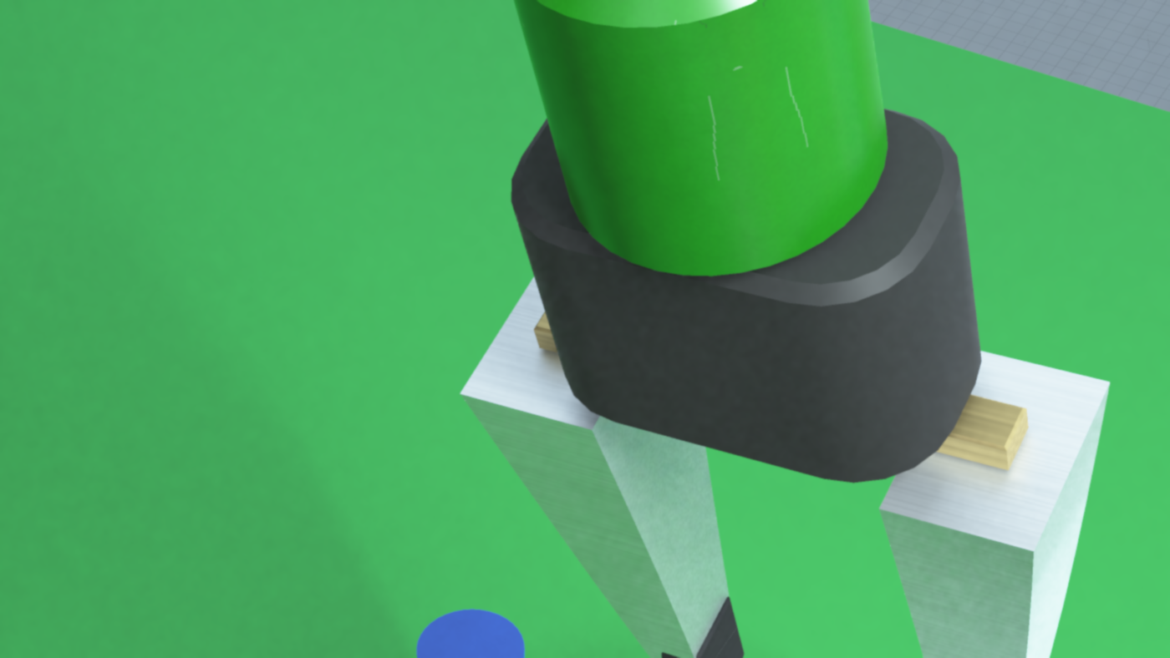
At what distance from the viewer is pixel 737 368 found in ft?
1.267

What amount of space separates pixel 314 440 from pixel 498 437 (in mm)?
508

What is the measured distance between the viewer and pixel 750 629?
87.3 centimetres

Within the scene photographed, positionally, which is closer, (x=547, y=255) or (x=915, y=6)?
(x=547, y=255)

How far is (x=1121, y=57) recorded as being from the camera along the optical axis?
262.8cm

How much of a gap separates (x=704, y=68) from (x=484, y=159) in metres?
0.751

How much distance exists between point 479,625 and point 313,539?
21.3cm

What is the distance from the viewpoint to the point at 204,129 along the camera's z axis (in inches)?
43.25

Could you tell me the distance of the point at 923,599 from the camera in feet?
1.394

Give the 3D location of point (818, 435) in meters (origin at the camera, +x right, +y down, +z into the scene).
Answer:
(0.036, 0.017, 0.390)

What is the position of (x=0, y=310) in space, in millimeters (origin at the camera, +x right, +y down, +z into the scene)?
(-233, -8, 1003)

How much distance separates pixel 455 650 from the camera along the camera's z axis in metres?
0.696

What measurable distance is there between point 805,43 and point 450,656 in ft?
1.255

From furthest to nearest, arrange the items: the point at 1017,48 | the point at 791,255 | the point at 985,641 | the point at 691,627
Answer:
the point at 1017,48 → the point at 691,627 → the point at 985,641 → the point at 791,255

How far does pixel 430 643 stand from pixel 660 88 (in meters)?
0.382

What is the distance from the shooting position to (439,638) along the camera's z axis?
699mm

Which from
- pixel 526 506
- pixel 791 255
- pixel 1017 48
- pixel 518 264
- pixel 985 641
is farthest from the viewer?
pixel 1017 48

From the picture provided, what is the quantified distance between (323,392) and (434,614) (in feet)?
0.415

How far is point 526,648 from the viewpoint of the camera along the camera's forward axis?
0.865 metres

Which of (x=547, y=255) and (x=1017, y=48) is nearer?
(x=547, y=255)

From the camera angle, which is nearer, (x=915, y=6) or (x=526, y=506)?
(x=526, y=506)

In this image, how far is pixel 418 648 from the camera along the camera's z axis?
0.696 meters

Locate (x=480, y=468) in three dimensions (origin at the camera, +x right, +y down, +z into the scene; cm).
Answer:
(-3.9, 5.2, 93.5)
